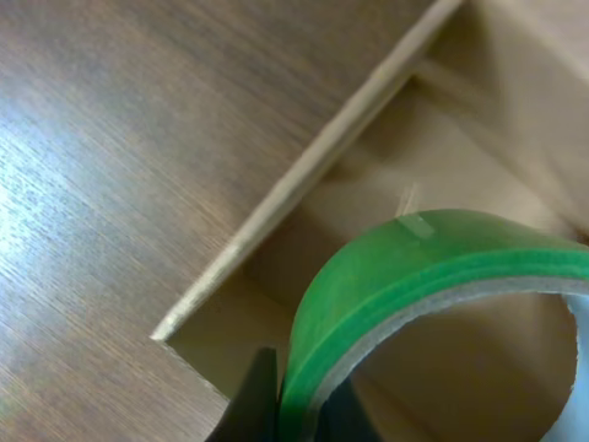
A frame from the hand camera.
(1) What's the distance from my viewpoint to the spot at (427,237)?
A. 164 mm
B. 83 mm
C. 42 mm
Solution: B. 83 mm
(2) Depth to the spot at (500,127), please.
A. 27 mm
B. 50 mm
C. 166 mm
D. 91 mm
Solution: C. 166 mm
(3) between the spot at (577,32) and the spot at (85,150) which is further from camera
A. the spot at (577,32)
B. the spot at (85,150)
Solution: B. the spot at (85,150)
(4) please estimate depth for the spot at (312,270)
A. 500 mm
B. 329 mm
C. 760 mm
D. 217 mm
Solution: D. 217 mm
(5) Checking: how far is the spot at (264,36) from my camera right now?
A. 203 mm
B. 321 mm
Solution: A. 203 mm
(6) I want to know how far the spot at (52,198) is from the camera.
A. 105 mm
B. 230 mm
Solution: B. 230 mm
